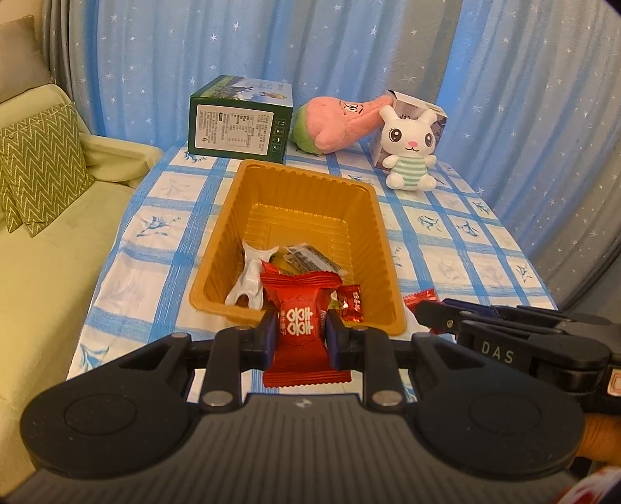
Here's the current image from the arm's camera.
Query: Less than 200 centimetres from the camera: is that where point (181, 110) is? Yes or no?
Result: Yes
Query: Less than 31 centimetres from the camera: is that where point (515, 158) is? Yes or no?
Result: No
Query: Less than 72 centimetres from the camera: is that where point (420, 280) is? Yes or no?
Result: Yes
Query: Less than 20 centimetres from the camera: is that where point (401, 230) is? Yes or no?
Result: No
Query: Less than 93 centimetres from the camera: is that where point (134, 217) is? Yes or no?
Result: Yes
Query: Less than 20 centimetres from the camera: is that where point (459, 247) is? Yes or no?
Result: No
